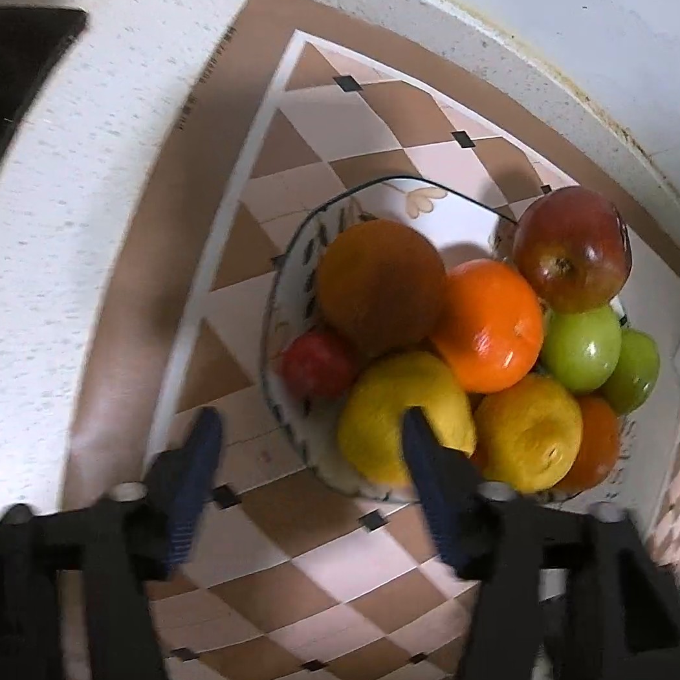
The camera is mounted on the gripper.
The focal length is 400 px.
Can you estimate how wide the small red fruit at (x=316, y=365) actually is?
around 2.9 cm
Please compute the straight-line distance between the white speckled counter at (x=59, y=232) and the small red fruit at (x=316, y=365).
around 14.0 cm
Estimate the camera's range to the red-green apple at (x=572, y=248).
around 15.0 cm
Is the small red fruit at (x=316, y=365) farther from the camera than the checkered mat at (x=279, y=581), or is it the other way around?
the checkered mat
